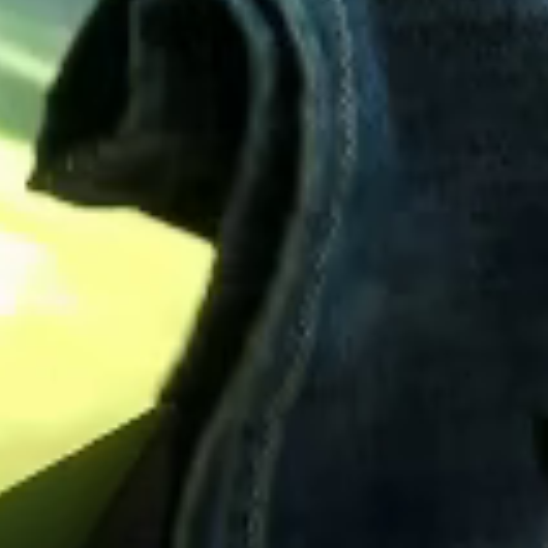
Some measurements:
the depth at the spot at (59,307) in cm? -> Roughly 27.7 centimetres
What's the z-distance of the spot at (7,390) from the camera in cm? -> Roughly 28.0 centimetres
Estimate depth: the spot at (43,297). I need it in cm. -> Roughly 27.4 centimetres
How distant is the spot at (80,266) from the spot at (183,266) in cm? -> Roughly 2.6 centimetres
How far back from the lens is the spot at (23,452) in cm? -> Roughly 29.0 centimetres
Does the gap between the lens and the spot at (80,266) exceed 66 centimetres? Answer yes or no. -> No
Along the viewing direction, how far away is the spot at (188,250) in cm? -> Roughly 28.8 centimetres
